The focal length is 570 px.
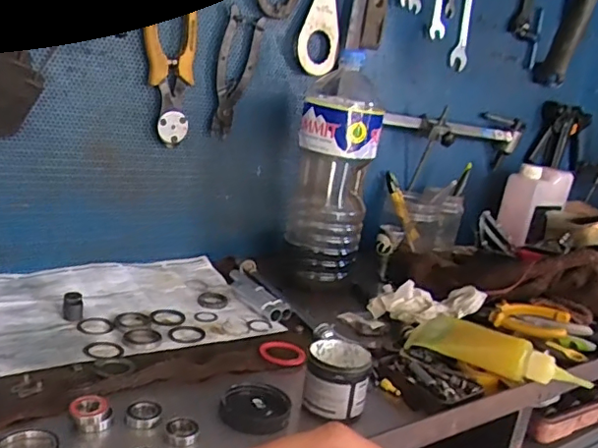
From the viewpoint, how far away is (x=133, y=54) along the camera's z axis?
642 millimetres

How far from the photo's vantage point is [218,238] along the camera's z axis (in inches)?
30.69

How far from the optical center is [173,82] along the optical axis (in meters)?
0.669

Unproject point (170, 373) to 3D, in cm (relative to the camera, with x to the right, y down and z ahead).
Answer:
(-10.8, 12.7, 47.9)

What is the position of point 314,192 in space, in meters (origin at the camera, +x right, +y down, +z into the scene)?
(0.019, -0.040, 0.716)

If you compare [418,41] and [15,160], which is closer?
[15,160]

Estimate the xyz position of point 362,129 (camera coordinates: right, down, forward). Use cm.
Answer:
(7.8, -11.6, 69.1)

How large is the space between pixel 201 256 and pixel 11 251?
0.231 meters

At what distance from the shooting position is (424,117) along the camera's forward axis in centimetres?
89.7

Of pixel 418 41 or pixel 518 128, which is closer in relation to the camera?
pixel 418 41

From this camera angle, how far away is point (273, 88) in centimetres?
76.5

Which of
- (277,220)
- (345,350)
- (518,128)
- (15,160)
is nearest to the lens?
(345,350)

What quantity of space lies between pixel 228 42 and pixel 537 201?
615 millimetres

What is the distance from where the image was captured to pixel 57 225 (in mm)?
655

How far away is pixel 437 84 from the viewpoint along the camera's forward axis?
2.979ft

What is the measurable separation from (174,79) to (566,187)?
0.725 meters

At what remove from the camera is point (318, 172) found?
2.317ft

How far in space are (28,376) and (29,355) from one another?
0.129 ft

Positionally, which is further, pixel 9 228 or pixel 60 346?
pixel 9 228

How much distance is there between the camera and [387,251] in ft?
2.693

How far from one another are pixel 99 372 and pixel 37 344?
3.31 inches

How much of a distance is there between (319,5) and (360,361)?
48.2 cm

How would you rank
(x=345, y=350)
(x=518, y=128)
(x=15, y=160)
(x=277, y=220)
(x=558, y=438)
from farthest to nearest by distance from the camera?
(x=518, y=128), (x=277, y=220), (x=558, y=438), (x=15, y=160), (x=345, y=350)
